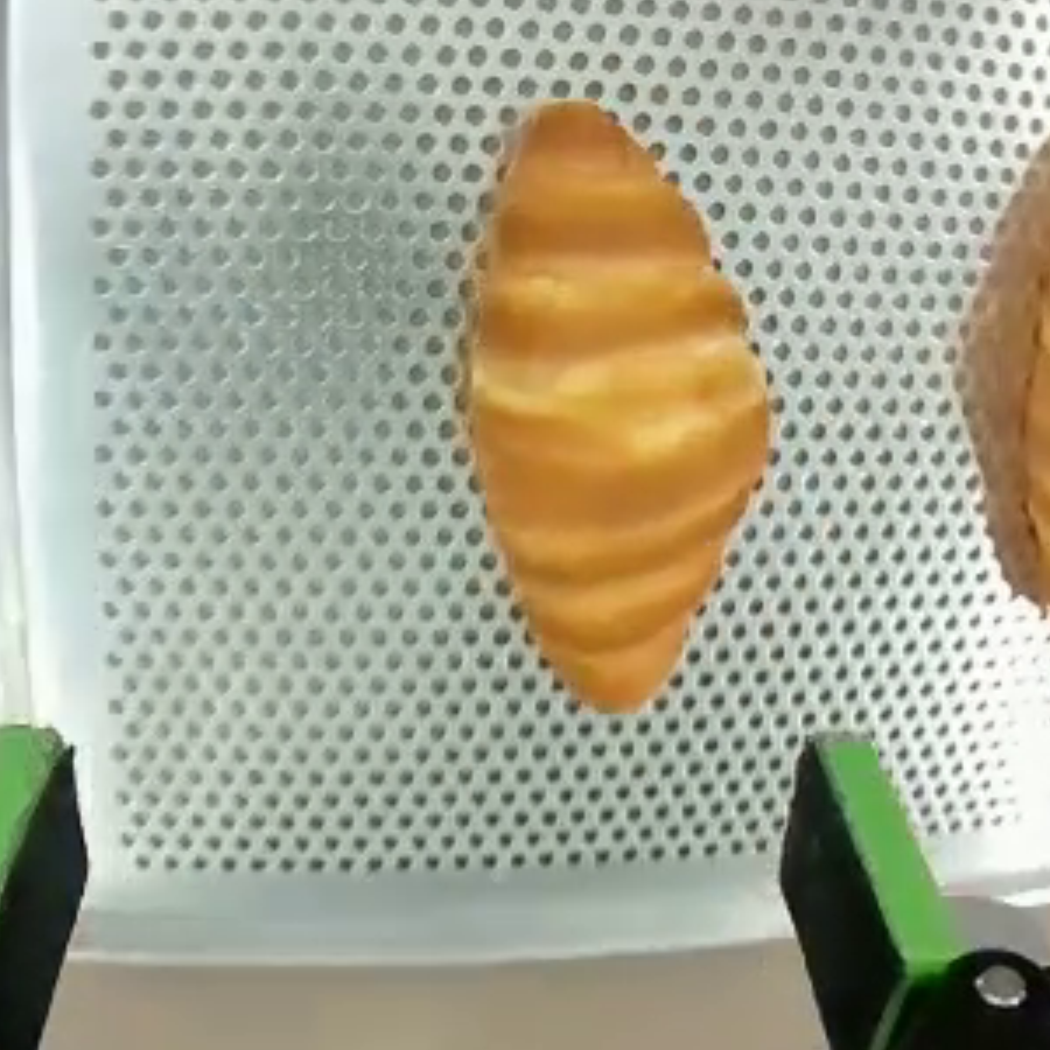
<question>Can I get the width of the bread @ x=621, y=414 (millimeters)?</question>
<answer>around 67mm</answer>
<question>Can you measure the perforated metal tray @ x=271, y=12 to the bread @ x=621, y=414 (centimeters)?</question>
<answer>around 12.3cm</answer>
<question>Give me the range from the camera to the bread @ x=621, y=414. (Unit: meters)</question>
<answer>around 0.267m</answer>
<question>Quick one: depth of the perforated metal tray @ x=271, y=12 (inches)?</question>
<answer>around 11.2in</answer>
